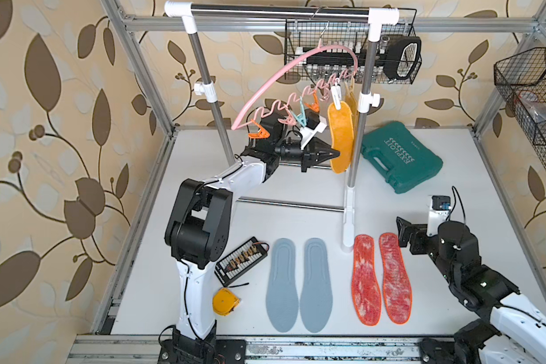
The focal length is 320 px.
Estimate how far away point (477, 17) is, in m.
0.925
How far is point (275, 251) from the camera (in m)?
0.917
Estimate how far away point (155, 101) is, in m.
1.148
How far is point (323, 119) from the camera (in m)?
0.796
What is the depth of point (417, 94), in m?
1.146
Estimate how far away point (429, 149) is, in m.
1.109
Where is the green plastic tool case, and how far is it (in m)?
(393, 149), 1.099 m
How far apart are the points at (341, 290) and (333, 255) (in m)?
0.099
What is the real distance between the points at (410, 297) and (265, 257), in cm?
40.0
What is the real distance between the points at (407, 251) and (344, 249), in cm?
18.0
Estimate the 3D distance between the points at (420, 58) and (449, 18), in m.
0.200
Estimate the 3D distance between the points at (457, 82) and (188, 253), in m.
0.996
